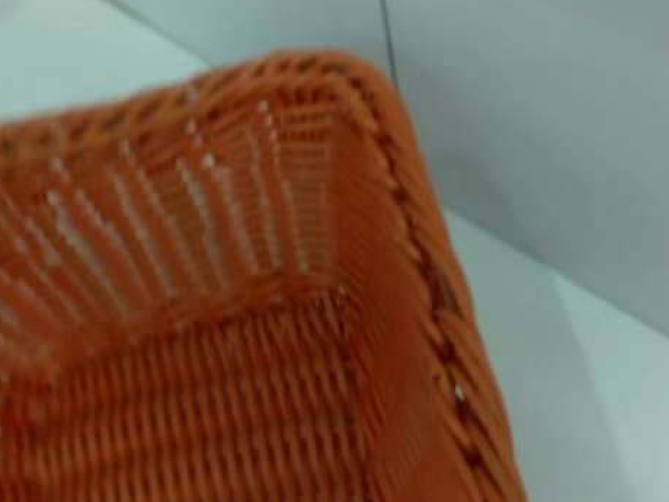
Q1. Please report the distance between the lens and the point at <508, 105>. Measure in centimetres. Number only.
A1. 28.8

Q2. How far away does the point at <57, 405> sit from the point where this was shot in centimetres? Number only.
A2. 34.6

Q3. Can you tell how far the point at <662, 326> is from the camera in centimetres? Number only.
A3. 31.3

